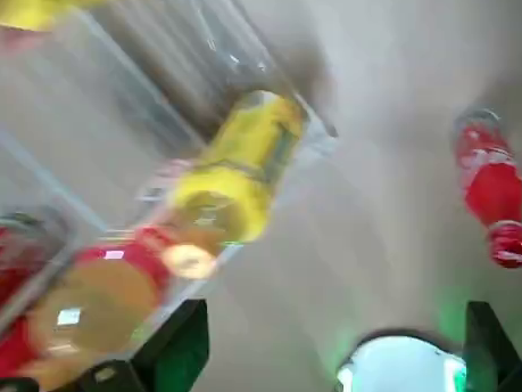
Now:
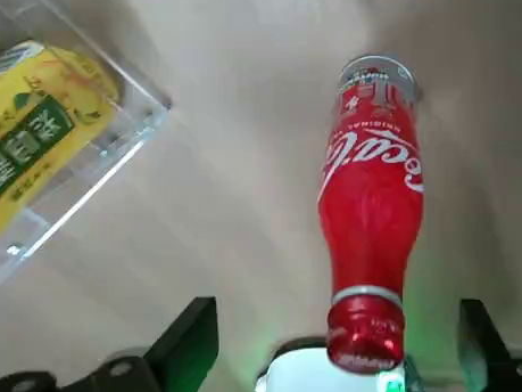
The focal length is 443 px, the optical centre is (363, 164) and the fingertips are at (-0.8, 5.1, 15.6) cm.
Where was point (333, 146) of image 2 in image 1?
[469, 157]
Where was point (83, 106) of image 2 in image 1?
[294, 131]
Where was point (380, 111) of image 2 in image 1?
[494, 139]
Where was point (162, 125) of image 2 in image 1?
[329, 150]
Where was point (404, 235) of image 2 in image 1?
[520, 201]
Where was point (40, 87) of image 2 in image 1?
[278, 117]
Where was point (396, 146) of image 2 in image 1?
[508, 157]
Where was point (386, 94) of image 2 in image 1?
[493, 130]
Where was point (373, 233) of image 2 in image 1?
[505, 197]
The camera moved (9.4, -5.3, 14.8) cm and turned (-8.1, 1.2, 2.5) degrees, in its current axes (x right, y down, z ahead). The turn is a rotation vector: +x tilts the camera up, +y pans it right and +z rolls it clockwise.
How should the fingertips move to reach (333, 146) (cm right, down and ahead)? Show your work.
Same point in image 1: (469, 157)
Lens distortion: small
Without the rotation = (469, 157) rotated by (8.1, -1.2, -2.5) degrees = (459, 90)
Disparity in x = 459 - 333 = 126 px
Pixels from centre = 459 - 363 = 96 px
Depth = (focal length * move right - pixels from centre * move ahead) / disparity = (443 * 9.4 - 96 * 14.8) / 126 = (4164.2 - 1420.8) / 126 = 2743.4 / 126 = 21.8 cm
Right of the camera = (x - centre x) * depth / focal length = (333 - 363) * 21.8 / 443 = -1.5 cm
Down from the camera = (y - centre y) * depth / focal length = (146 - 164) * 21.8 / 443 = -0.9 cm
Offset = (right, down, depth) - fingertips = (-1.5, -0.9, 21.8) - (-0.8, 5.1, 15.6) = (-0.7, -6.0, 6.2) cm
Would closing now pinch that exact spot? no
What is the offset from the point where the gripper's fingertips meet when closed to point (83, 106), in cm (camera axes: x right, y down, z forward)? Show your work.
Same point in image 1: (294, 131)
Lens distortion: small
Without the rotation = (294, 131) rotated by (8.1, -1.2, -2.5) degrees = (280, 70)
Disparity in x = 280 - 83 = 197 px
Pixels from centre = 280 - 363 = -83 px
Depth = (focal length * move right - pixels from centre * move ahead) / disparity = (443 * 9.4 - (-83) * 14.8) / 197 = (4164.2 - (-1228.4)) / 197 = 5392.6 / 197 = 27.4 cm
Right of the camera ~ -17.5 cm
Down from the camera ~ -3.6 cm
Offset = (right, down, depth) - fingertips = (-17.5, -3.6, 27.4) - (-0.8, 5.1, 15.6) = (-16.7, -8.7, 11.8) cm
Would closing now pinch that exact spot? no
